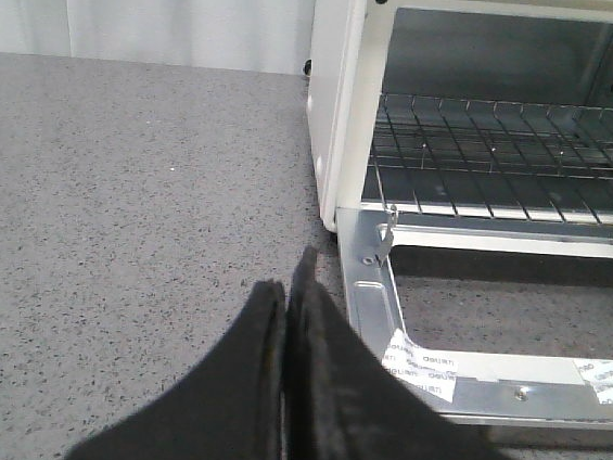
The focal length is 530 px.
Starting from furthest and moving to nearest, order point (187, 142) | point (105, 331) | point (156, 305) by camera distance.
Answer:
point (187, 142), point (156, 305), point (105, 331)

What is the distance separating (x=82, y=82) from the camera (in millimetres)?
631

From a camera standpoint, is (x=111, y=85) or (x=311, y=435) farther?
(x=111, y=85)

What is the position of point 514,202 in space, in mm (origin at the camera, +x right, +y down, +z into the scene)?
(174, -23, 451)

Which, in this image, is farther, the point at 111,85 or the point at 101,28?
the point at 101,28

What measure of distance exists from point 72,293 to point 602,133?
0.517 metres

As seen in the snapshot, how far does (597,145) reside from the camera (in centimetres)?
53.4

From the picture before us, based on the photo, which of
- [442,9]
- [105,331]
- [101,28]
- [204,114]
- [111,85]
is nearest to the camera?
[442,9]

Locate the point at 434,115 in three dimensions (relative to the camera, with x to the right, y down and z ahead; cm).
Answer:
(14.1, -12.6, 58.3)

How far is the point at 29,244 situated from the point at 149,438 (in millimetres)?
373

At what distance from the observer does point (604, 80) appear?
580 millimetres

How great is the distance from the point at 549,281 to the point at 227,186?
0.271 meters

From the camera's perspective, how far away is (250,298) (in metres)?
0.113

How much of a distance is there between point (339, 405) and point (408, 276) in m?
0.330

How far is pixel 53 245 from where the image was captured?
15.25 inches

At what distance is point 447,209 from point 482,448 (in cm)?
37.9

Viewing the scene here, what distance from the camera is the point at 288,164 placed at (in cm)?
51.6

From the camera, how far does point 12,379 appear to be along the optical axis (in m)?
0.296

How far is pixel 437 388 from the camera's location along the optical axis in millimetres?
273

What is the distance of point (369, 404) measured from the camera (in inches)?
2.89

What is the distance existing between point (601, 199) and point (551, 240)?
0.129 metres

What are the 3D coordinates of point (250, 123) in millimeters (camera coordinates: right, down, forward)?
(-63, -119, 585)

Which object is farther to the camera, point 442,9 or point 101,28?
point 101,28
